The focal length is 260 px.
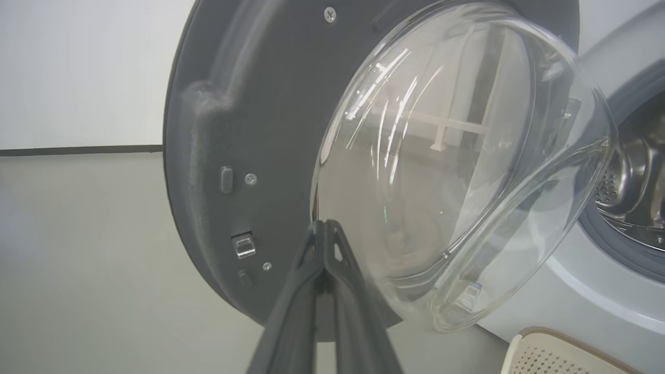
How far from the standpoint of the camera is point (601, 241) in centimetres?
37.0

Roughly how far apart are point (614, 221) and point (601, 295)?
5.09 inches

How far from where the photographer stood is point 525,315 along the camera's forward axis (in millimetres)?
486

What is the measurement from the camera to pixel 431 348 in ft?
1.708

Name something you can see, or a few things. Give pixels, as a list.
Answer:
- open washing machine door (244,120)

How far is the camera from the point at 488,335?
1.784 feet

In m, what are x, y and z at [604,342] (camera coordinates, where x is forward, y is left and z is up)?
(0.395, -0.451, -0.265)

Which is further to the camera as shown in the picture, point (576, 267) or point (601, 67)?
point (576, 267)

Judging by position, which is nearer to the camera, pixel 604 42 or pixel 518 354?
pixel 604 42

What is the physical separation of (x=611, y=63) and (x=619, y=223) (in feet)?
0.730

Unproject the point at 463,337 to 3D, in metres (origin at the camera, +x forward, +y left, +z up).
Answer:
(0.542, -0.282, -0.334)

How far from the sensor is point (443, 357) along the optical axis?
1.661 feet

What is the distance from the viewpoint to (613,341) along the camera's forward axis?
387 mm

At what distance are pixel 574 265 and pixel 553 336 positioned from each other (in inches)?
6.26

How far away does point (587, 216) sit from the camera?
1.210ft

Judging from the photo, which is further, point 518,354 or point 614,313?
point 518,354

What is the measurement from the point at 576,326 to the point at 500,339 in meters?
0.156

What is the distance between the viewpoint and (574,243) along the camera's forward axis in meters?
0.391
